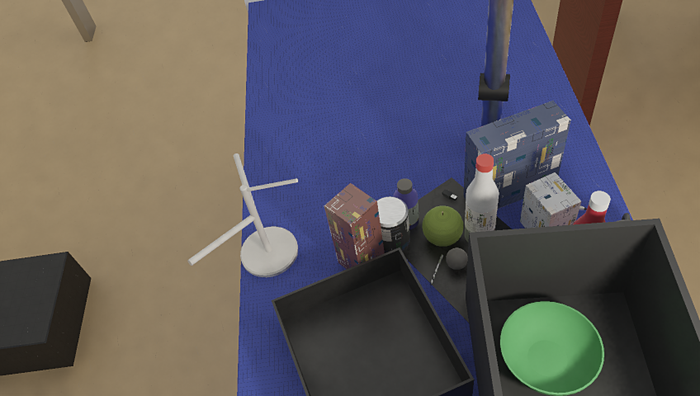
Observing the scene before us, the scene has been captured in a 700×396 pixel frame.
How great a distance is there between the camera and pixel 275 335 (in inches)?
46.47

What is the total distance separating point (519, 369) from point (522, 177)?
0.385 metres

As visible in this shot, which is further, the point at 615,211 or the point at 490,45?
the point at 615,211

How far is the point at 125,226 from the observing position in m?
2.625

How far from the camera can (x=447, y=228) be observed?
1.202m

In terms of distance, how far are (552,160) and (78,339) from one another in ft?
6.154

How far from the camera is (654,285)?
0.997 m

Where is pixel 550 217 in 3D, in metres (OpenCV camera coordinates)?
(0.369, 0.036, 1.139)

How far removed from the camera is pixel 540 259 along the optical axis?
105.4 cm

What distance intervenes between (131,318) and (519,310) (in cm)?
170.4

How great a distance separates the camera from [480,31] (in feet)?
5.455

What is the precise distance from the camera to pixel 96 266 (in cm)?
251.4

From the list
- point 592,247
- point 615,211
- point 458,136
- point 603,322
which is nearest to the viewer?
point 592,247

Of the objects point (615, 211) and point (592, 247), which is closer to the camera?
point (592, 247)

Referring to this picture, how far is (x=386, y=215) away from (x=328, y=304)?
20.7 cm

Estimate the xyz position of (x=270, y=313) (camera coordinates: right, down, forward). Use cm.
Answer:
(-15.6, 22.7, 121.0)

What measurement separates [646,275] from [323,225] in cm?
63.2

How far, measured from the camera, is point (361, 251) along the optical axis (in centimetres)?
115.8

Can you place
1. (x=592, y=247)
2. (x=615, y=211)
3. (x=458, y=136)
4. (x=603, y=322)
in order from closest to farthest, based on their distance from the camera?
(x=592, y=247)
(x=603, y=322)
(x=615, y=211)
(x=458, y=136)

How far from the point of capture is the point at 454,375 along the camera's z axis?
1.087 m

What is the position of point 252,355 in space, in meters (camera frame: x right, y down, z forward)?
(-0.184, 0.297, 1.160)

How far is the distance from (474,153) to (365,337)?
0.402 m

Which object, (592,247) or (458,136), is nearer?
(592,247)
